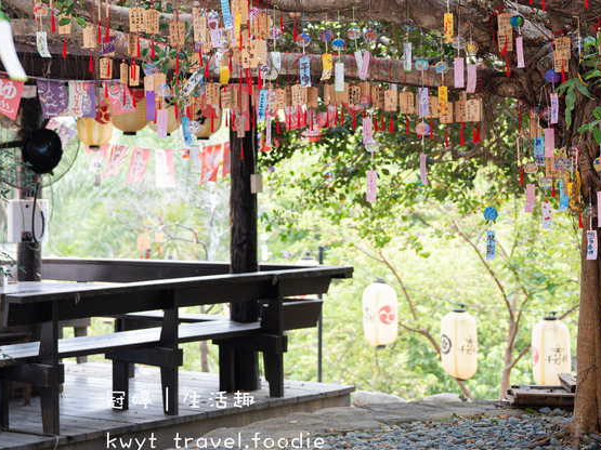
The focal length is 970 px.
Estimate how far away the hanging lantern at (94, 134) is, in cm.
697.7
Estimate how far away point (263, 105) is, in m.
5.367
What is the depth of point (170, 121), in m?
6.832
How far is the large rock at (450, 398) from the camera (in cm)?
665.2
